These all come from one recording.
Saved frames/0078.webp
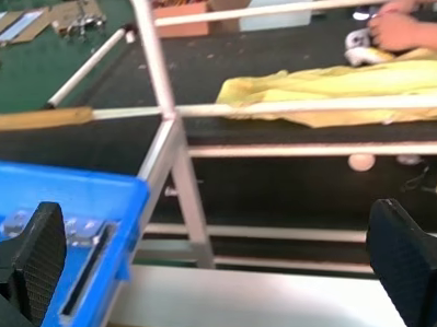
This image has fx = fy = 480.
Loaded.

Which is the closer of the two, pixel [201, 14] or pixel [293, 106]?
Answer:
pixel [293, 106]
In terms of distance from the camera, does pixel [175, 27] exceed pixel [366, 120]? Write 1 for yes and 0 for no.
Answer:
1
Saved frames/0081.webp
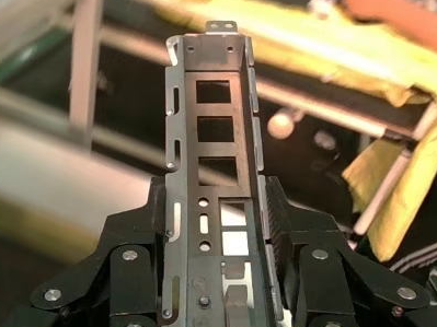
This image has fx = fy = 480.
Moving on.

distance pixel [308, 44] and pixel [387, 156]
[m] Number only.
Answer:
0.31
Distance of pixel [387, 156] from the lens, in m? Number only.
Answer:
1.04
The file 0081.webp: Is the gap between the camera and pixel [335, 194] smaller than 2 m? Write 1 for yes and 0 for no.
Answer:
1
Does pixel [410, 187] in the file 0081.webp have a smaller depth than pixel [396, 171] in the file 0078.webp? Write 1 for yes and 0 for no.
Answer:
1
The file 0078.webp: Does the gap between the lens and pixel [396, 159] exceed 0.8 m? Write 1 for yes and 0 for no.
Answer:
1
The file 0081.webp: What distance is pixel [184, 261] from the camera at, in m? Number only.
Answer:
0.15
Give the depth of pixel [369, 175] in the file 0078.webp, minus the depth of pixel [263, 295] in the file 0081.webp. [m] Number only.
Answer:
1.32
